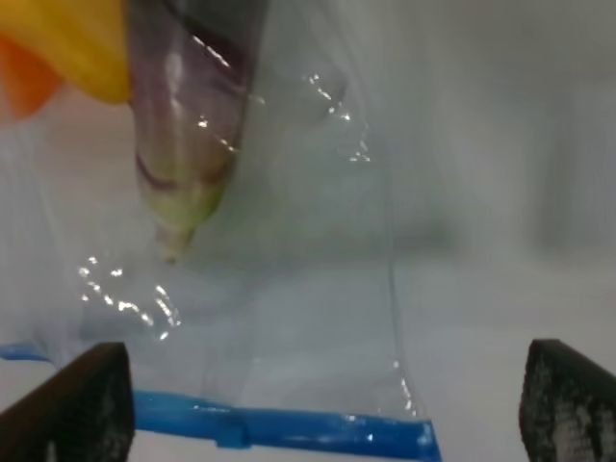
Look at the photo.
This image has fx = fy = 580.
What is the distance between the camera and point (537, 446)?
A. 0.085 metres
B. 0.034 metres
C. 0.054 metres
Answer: A. 0.085 metres
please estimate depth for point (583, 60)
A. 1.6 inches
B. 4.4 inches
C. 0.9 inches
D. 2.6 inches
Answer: B. 4.4 inches
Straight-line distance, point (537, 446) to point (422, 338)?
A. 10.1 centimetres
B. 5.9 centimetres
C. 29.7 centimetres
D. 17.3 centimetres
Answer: B. 5.9 centimetres
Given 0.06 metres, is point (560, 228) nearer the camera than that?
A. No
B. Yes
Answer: A. No
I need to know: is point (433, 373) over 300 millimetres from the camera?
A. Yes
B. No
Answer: B. No
